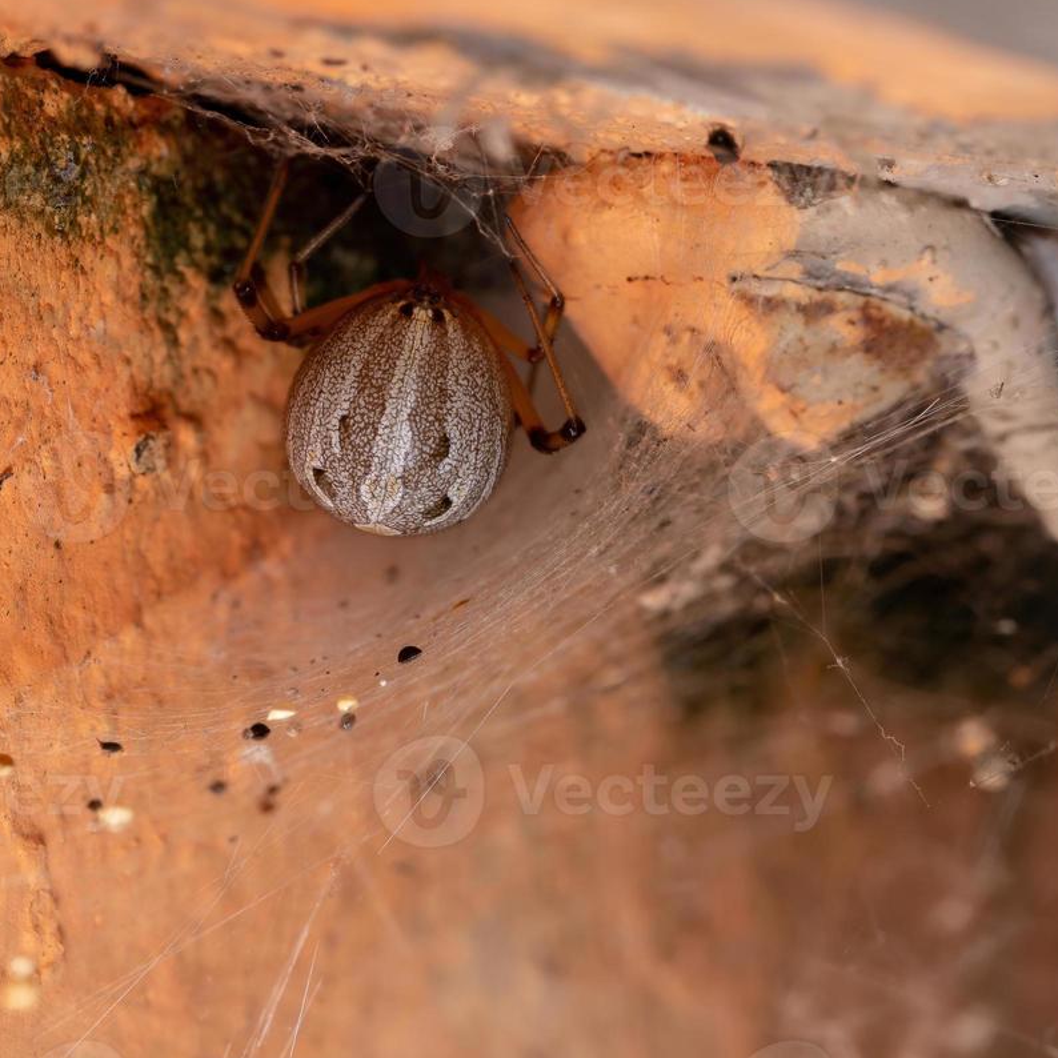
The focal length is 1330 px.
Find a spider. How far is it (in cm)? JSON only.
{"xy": [404, 388], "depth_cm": 5.7}
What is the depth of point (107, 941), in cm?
5.5
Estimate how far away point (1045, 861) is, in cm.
8.6
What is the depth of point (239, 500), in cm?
6.1
